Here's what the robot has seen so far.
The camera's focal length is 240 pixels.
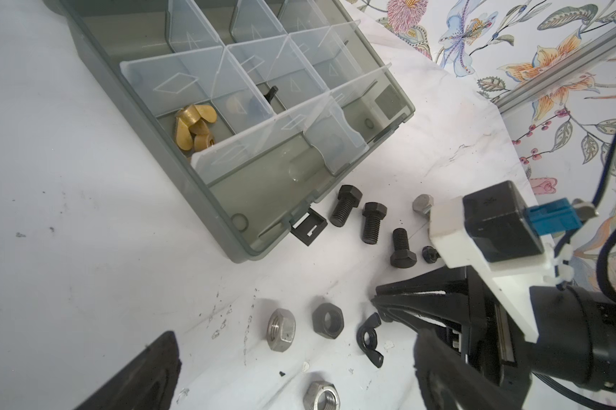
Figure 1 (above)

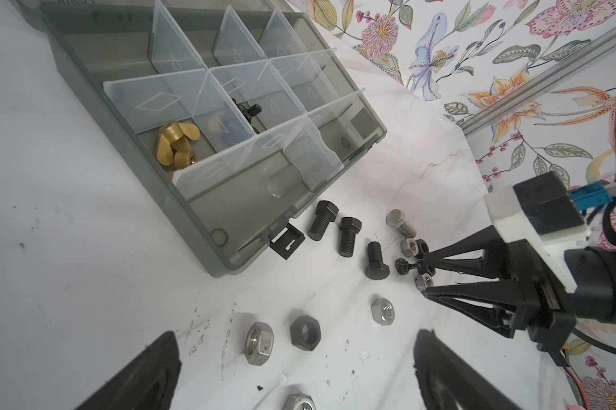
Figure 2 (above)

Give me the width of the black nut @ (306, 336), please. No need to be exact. 1 inch.
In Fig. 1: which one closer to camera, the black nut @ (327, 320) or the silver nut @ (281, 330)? The silver nut.
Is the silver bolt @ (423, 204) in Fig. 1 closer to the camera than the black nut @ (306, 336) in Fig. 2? No.
